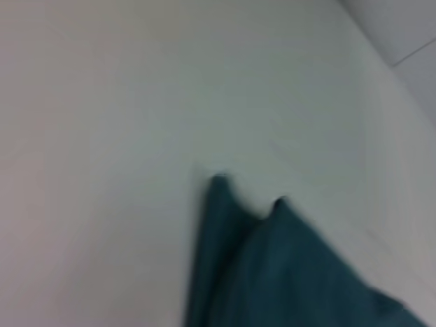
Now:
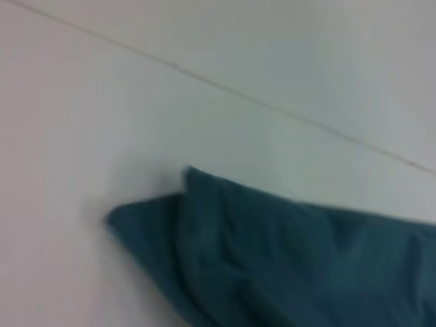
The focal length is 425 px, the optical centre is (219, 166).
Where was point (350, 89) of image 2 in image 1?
[390, 207]
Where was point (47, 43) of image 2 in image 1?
[192, 91]
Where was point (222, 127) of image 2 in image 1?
[300, 202]
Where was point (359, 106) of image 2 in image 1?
[396, 224]
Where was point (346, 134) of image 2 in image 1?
[386, 244]
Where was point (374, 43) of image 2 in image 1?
[409, 176]
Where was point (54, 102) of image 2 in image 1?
[192, 137]
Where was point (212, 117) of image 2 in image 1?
[293, 190]
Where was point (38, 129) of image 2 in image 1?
[180, 153]
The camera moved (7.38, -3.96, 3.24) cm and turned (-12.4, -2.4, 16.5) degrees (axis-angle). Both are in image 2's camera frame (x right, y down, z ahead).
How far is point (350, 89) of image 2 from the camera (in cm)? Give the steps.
Match in image 1: (390, 207)
Lens distortion: small
With the camera's turn undone = (390, 207) rotated by (12.4, 2.4, -16.5) degrees = (405, 61)
Parallax in x = 405 - 350 = 55 px
Pixels from centre = 405 - 219 = 186 px
Depth = (focal length · move right - pixels from centre · move ahead) / parallax = (425 · 7.38 - 186 · 3.24) / 55 = (3136.5 - 602.64) / 55 = 2533.86 / 55 = 46.1 cm
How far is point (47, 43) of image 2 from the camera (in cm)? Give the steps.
Match in image 1: (192, 91)
Lens distortion: small
With the camera's turn undone = (192, 91) rotated by (12.4, 2.4, -16.5) degrees = (173, 2)
Parallax in x = 173 - 47 = 126 px
Pixels from centre = 173 - 219 = -46 px
Depth = (focal length · move right - pixels from centre · move ahead) / parallax = (425 · 7.38 - (-46) · 3.24) / 126 = (3136.5 - (-149.04)) / 126 = 3285.54 / 126 = 26.1 cm
